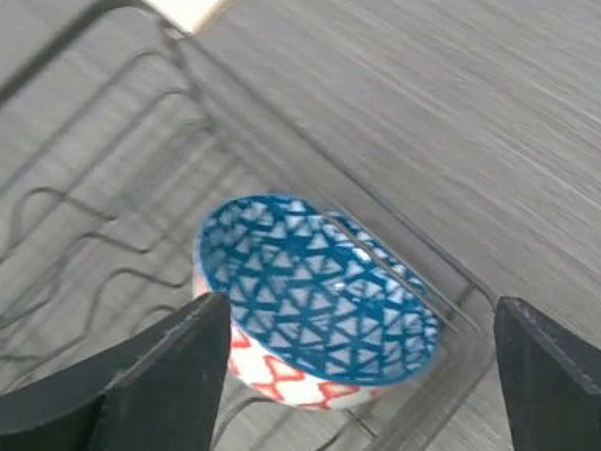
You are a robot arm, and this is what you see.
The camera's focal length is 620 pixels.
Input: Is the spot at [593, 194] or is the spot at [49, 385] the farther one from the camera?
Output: spot at [593, 194]
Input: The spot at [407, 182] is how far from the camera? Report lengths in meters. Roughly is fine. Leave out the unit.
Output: 0.36
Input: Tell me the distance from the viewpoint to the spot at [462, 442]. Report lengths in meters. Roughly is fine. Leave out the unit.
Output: 0.32
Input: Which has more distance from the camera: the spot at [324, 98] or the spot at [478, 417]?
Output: spot at [324, 98]
